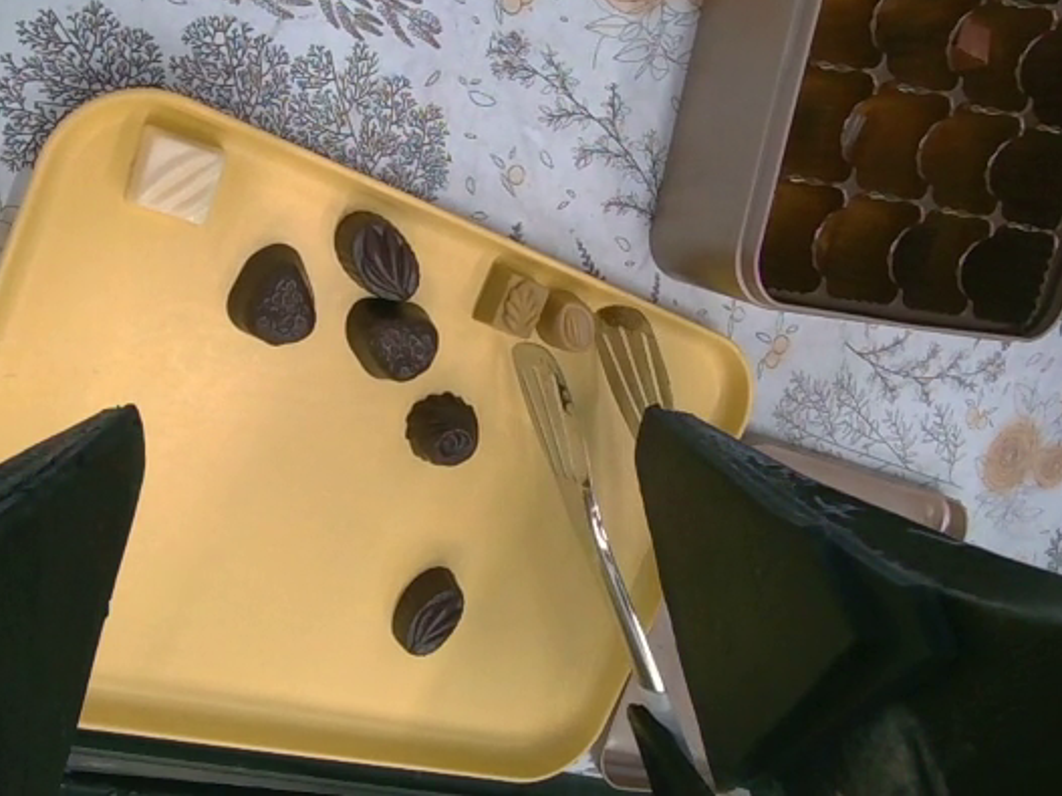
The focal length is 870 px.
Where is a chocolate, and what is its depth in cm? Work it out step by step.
Pixel: (269, 303)
Edge pixels: (254, 257), (284, 343)
Size in pixels = √((284 − 254)² + (343 − 257)²) = 91 px
True size ≈ 3.1 cm
Distance = focal length × true size ÷ size in pixels = 870 × 3.1 ÷ 91 = 29.6 cm
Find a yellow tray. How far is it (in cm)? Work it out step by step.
Pixel: (299, 514)
Edge pixels: (194, 741), (429, 206)
Size in pixels = √((429 − 194)² + (741 − 206)²) = 584 px
True size ≈ 22.4 cm
Distance = focal length × true size ÷ size in pixels = 870 × 22.4 ÷ 584 = 33.4 cm
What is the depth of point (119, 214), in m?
0.282
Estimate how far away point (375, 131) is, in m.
0.309
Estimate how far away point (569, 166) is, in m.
0.340
